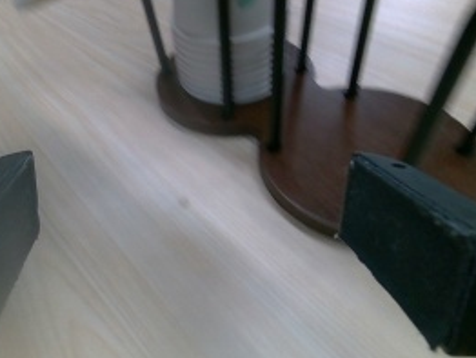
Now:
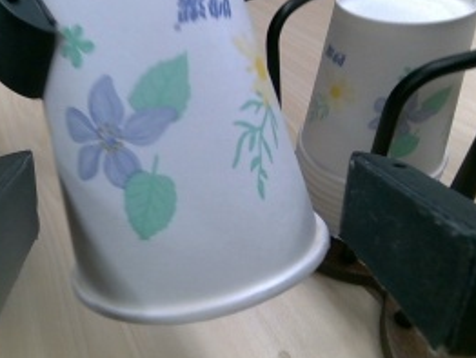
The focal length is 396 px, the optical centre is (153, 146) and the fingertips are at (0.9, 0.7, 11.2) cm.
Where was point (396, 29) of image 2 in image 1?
out of view
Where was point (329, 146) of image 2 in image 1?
[190, 11]
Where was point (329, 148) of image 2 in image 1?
[190, 13]
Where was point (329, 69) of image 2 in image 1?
out of view
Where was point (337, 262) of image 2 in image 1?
[218, 120]
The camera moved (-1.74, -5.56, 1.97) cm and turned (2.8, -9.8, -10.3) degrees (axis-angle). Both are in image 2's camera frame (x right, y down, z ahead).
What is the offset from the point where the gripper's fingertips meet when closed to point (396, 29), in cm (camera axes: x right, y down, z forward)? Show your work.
In image 1: out of view, so can't triangulate
Depth ≈ 15.1 cm
Right of the camera = (x - centre x) · depth / focal length = (396 - 153) · 15.1 / 396 = 9.3 cm
Down from the camera = (y - centre y) · depth / focal length = (29 - 146) · 15.1 / 396 = -4.5 cm
From the fingertips = (right, down, depth) - fingertips = (9.3, -4.5, 15.1) - (0.9, 0.7, 11.2) = (8.4, -5.2, 3.9) cm
Would the fingertips close on that exact spot? no
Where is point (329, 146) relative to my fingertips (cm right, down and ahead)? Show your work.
In image 1: (190, 11)
Lens distortion: small
Corrected for the turn = (190, 11) rotated by (-2.8, 9.8, 10.3) degrees = (281, 43)
Disparity in y = 43 - 146 = -103 px
Pixels from centre = 43 - 146 = -103 px
Depth = (focal length · move down - pixels from centre · move ahead) / disparity = (396 · (-5.56) - (-103) · 1.97) / (-103) = (-2201.76 - (-202.91)) / (-103) = -1998.85 / (-103) = 19.4 cm
Right of the camera = (x - centre x) · depth / focal length = (329 - 153) · 19.4 / 396 = 8.6 cm
Down from the camera = (y - centre y) · depth / focal length = (146 - 146) · 19.4 / 396 = 0.0 cm
From the fingertips = (right, down, depth) - fingertips = (8.6, 0.0, 19.4) - (0.9, 0.7, 11.2) = (7.7, -0.7, 8.2) cm
Would the fingertips close on that exact spot? no
